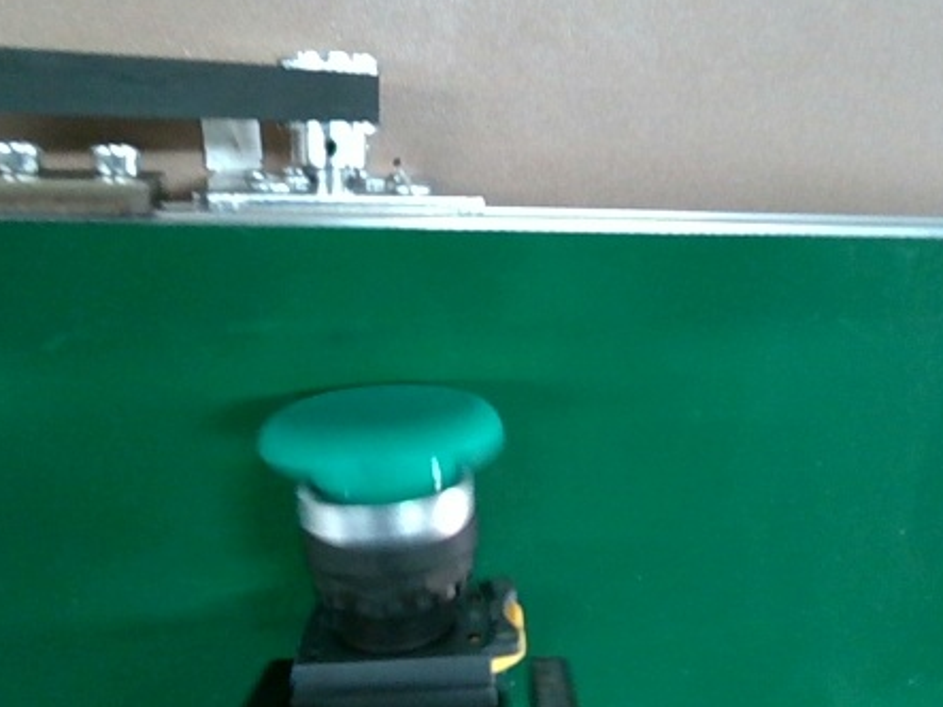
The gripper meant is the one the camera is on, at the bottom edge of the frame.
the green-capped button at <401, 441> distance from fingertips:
6.3 cm.
